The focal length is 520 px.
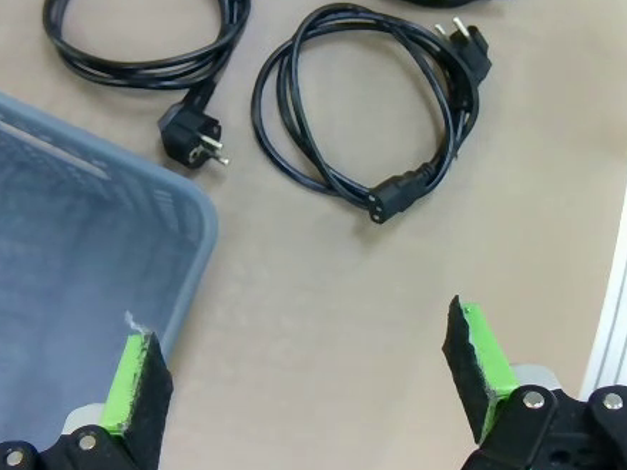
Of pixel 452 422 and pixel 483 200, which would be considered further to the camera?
pixel 483 200

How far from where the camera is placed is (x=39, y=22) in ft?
1.138

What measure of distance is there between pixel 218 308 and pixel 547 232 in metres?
0.261

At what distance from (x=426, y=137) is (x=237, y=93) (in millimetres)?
146

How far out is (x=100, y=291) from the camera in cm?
33.0

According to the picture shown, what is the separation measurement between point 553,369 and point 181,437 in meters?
0.285

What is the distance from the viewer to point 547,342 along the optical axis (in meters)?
0.375

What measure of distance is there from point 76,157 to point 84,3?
7.54 inches

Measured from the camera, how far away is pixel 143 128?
350 millimetres

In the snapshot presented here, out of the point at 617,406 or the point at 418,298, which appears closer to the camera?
the point at 617,406

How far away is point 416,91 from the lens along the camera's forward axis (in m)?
0.386

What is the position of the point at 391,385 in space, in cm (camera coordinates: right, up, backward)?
(5.4, -10.6, -35.2)

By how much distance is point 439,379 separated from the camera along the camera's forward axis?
1.175ft

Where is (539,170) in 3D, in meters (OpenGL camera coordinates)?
(0.185, 0.051, -0.394)

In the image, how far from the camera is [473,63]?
36.8 centimetres

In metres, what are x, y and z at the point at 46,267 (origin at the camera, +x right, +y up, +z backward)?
(-0.184, -0.024, -0.325)

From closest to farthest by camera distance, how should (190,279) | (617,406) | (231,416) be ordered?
1. (617,406)
2. (190,279)
3. (231,416)

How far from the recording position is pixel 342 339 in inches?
13.84

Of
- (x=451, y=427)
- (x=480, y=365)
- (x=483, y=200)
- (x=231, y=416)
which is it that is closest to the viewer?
(x=480, y=365)

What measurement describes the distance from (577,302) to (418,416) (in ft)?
0.534

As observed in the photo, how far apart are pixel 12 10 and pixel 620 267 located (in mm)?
693

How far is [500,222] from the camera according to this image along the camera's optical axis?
0.382 meters

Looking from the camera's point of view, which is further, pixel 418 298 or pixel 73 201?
pixel 418 298
